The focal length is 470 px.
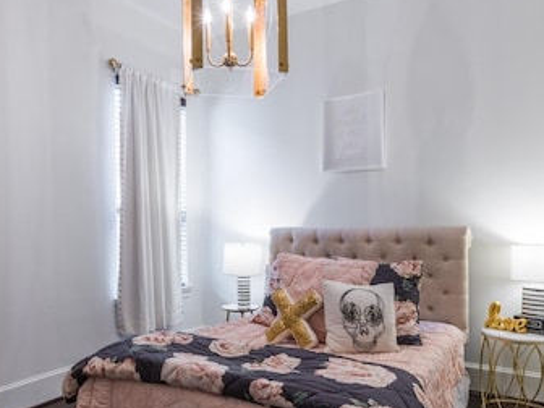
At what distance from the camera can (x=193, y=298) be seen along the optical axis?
450 cm

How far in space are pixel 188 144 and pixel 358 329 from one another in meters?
2.68

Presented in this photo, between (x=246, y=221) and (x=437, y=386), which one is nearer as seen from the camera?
(x=437, y=386)

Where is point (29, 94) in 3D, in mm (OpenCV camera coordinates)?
(-1655, -736, 3158)

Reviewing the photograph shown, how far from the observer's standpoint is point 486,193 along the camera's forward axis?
3401 mm

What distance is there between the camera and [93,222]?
3.52 m

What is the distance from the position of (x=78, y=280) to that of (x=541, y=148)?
11.0 ft

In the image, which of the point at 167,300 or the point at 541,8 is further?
the point at 167,300

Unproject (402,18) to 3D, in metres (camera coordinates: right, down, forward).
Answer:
(0.96, -1.38, 3.76)

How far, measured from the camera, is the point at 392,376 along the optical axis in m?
1.93

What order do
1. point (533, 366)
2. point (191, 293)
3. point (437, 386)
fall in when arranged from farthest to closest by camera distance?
point (191, 293), point (533, 366), point (437, 386)

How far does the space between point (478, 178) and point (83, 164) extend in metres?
2.87

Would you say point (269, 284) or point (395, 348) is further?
point (269, 284)

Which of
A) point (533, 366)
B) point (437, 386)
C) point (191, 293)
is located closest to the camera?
point (437, 386)

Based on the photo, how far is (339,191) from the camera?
394 centimetres

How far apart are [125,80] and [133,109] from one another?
236 millimetres

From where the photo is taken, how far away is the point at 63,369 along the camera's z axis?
325 cm

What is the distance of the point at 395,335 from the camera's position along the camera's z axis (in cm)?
248

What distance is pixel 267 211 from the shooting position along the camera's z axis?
168 inches

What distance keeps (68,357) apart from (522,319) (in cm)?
310

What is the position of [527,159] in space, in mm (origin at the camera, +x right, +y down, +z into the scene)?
(1683, -280, 3302)

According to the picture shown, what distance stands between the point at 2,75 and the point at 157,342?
6.74ft

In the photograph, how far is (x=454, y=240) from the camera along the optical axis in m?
3.30
